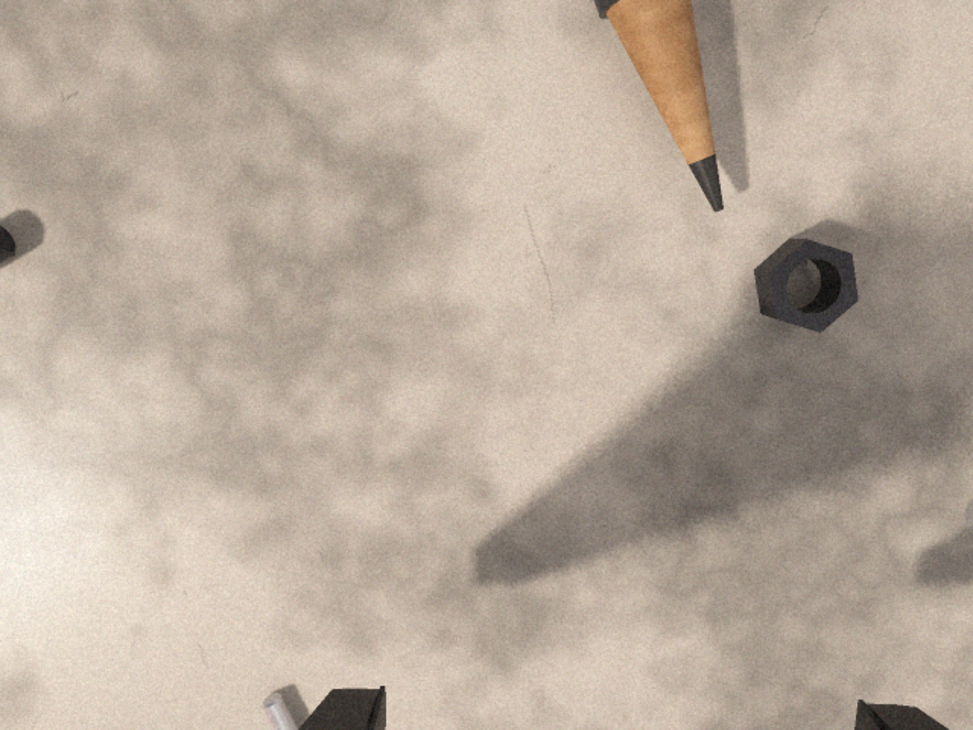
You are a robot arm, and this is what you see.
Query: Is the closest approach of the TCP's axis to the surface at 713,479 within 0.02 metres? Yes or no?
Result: no
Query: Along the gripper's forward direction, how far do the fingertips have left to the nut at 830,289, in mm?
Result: Only counting the approach direction, the nut at 830,289 is forward of the fingertip plane by 21 millimetres.
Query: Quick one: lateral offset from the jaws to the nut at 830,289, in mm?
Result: The arm's lateral step to align the jaws with the nut at 830,289 is 35 millimetres right.
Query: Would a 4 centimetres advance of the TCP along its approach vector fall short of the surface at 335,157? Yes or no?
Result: no
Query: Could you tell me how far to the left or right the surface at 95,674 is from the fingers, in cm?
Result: Laterally, the surface at 95,674 lies away from the gripper tips by 9.1 centimetres left.
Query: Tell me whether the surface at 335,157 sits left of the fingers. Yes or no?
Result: yes
